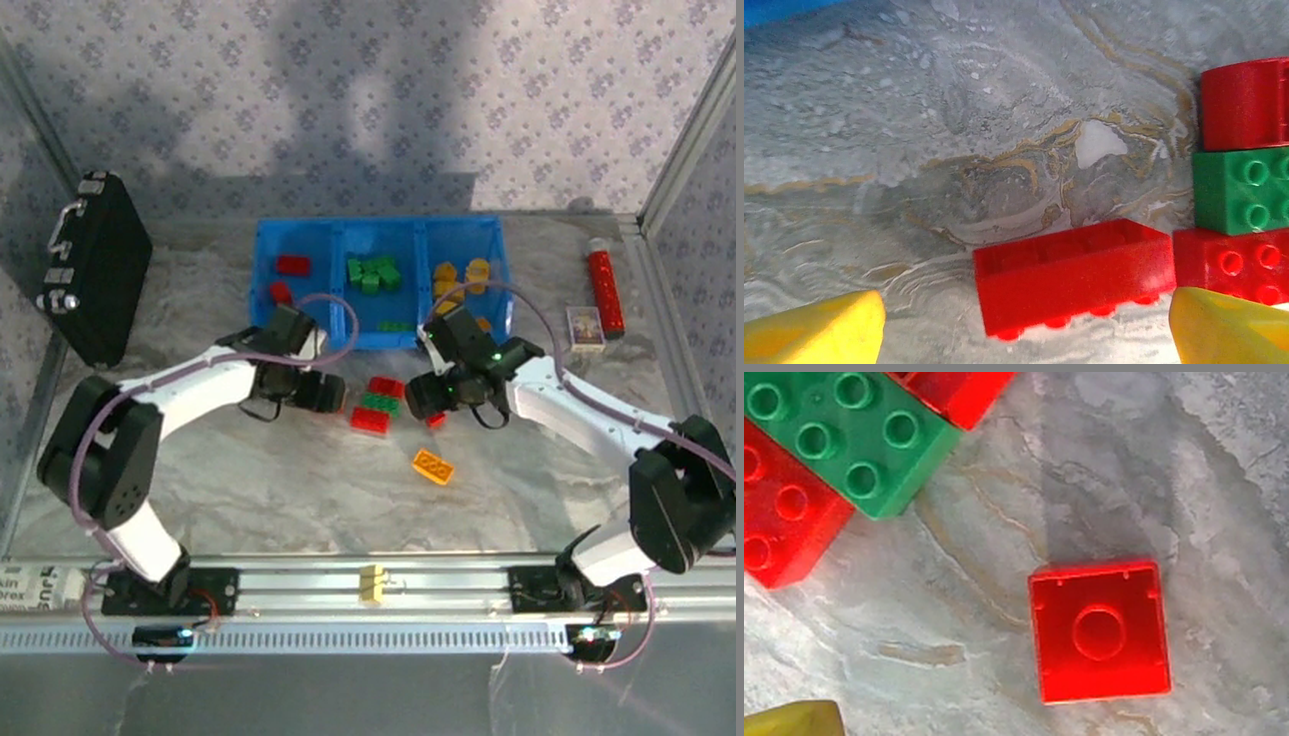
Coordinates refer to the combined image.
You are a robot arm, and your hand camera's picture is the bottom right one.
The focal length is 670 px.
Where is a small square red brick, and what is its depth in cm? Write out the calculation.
Pixel: (1101, 632)
Endpoints: (1093, 565), (1105, 698)
Size in pixels = √((1105 - 1093)² + (698 - 565)²) = 134 px
Actual size ≈ 3.2 cm
Depth = focal length × actual size / size in pixels = 670 × 3.2 / 134 = 16.0 cm
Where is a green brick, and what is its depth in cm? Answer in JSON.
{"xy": [821, 417], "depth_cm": 17.0}
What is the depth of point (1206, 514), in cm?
18.2
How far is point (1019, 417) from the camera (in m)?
0.186
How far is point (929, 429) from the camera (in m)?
0.168
